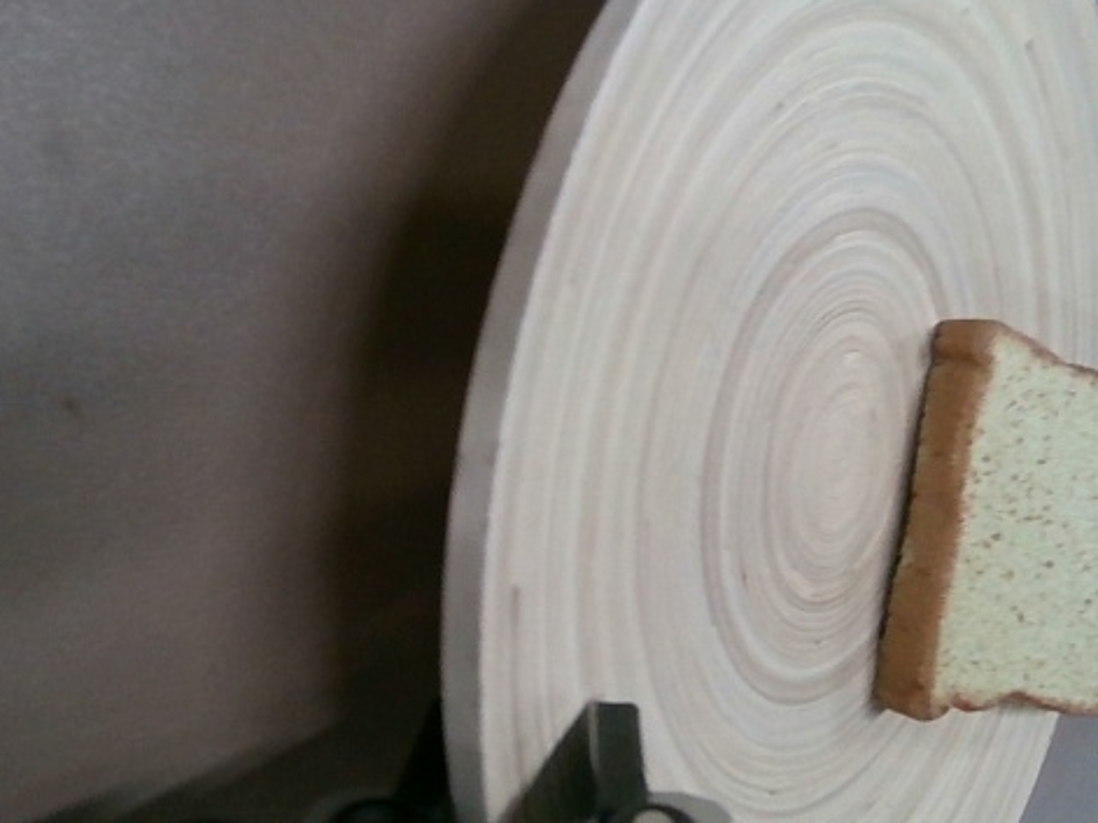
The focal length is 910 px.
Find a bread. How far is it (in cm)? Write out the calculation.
Pixel: (1050, 528)
Opposite edges: (1019, 704), (1080, 367)
Size in pixels = √((1080 − 1019)² + (704 − 367)²) = 342 px
True size ≈ 10.5 cm
Distance from the camera = focal length × true size ÷ size in pixels = 910 × 10.5 ÷ 342 = 27.9 cm
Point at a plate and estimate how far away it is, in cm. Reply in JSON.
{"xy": [765, 376], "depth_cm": 19.9}
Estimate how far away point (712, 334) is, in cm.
17.8
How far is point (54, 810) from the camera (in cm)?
11.1
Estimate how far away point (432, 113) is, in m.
0.141
